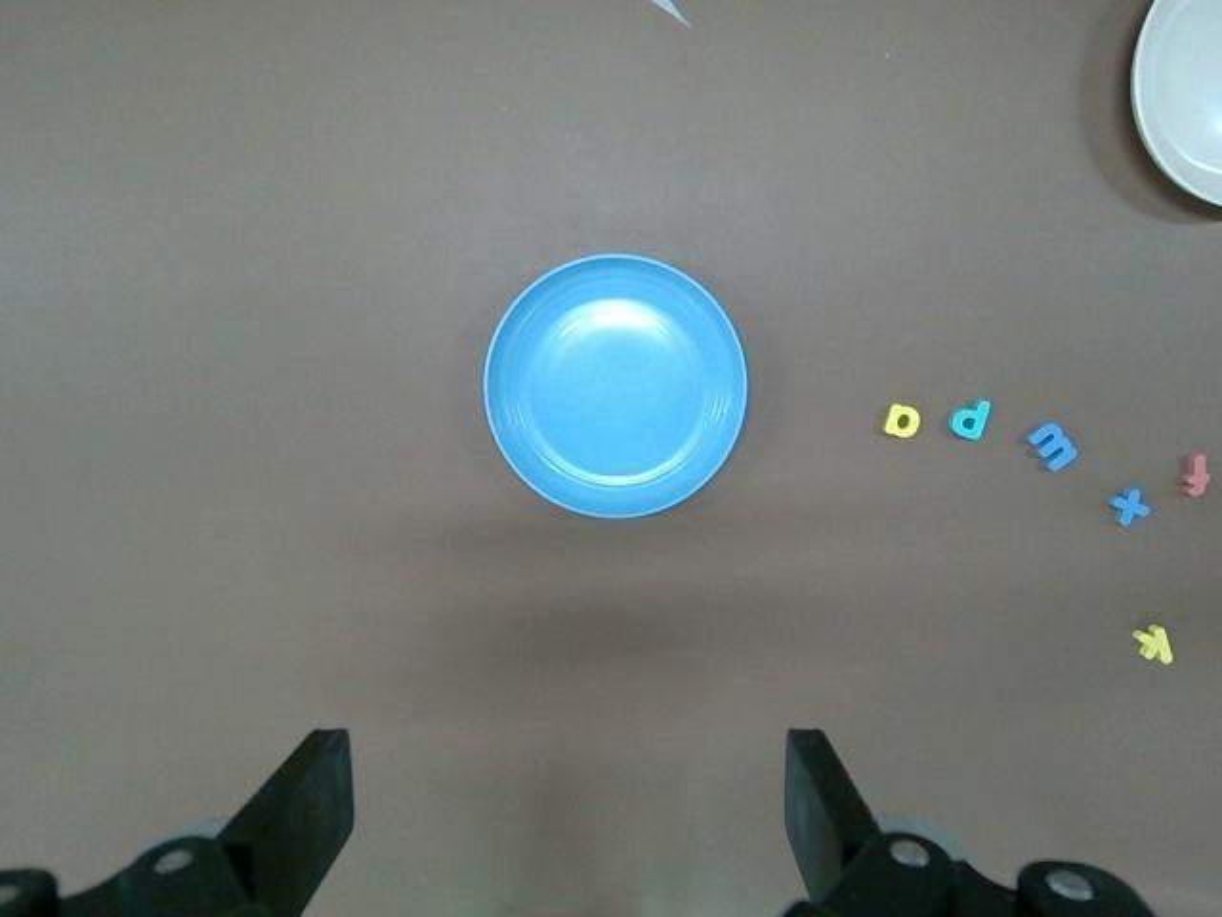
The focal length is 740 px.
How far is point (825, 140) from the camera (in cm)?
54.7
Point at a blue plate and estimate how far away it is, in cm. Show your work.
Position in the image: (617, 367)
Endpoints: (485, 385), (747, 385)
Size in the image = 747 - 485 = 262 px
Real size: about 19.6 cm
Depth = focal length * real size / size in the image = 740 * 19.6 / 262 = 55.4 cm
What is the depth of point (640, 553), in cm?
59.8
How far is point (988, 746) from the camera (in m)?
0.623
